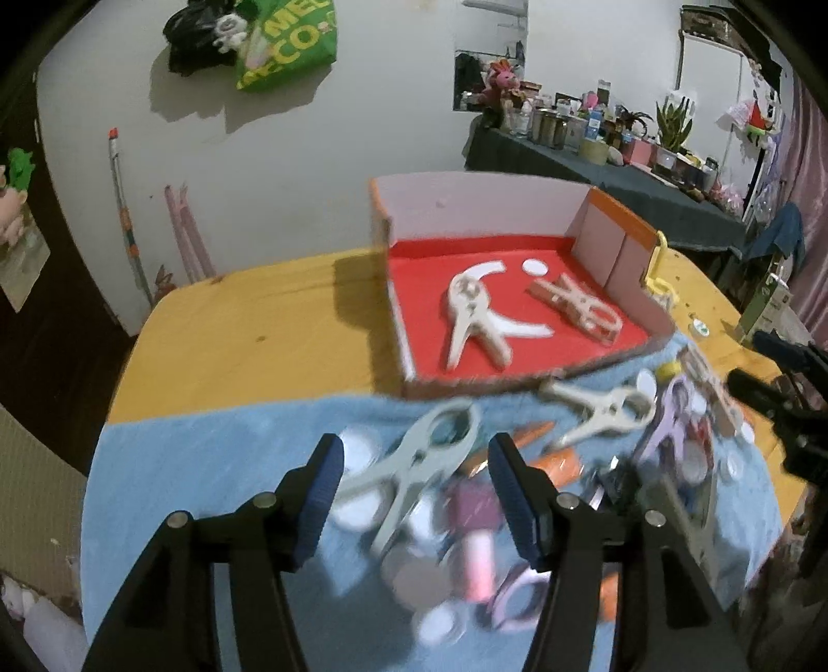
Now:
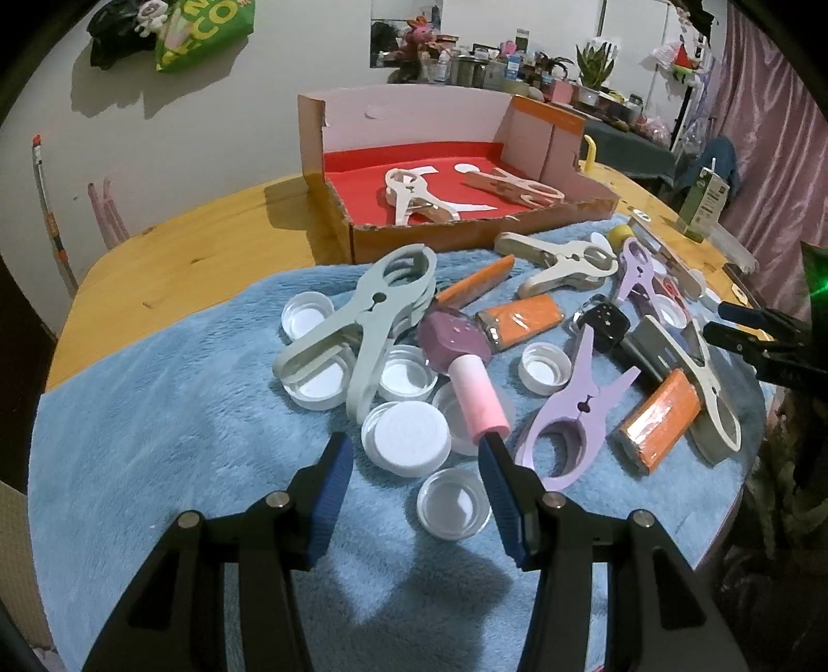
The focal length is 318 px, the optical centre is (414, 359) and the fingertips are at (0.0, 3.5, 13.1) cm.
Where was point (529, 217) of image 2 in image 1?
[576, 367]
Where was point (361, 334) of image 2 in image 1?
[398, 487]
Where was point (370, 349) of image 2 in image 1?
[402, 505]
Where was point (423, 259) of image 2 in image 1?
[465, 420]
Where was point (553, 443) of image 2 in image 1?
[533, 589]
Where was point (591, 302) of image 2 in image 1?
[613, 459]
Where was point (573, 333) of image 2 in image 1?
[587, 489]
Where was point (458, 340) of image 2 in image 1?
[475, 516]
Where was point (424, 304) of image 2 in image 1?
[456, 465]
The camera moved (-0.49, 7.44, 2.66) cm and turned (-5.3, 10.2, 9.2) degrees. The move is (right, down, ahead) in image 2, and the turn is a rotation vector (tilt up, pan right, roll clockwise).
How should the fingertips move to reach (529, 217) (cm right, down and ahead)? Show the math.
In image 1: (576, 367)
Lens distortion: too large to triangulate
Depth by eye ≈ 21.0 cm
Right of the camera ≈ 8.6 cm
Down from the camera ≈ -10.6 cm
Offset = (right, down, depth) − fingertips = (8.6, -10.6, 21.0) − (0.0, 3.5, 13.1) = (8.6, -14.1, 7.9) cm
Is that point where the fingertips would close? no
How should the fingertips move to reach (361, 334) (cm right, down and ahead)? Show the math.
In image 1: (398, 487)
Lens distortion: too large to triangulate
Depth by eye ≈ 15.5 cm
Right of the camera = (x − centre x) × depth ÷ focal length = (361 − 414) × 15.5 ÷ 318 = -2.6 cm
Down from the camera = (y − centre y) × depth ÷ focal length = (334 − 359) × 15.5 ÷ 318 = -1.2 cm
Offset = (right, down, depth) − fingertips = (-2.6, -1.2, 15.5) − (0.0, 3.5, 13.1) = (-2.6, -4.7, 2.4) cm
Is that point where the fingertips would close? no
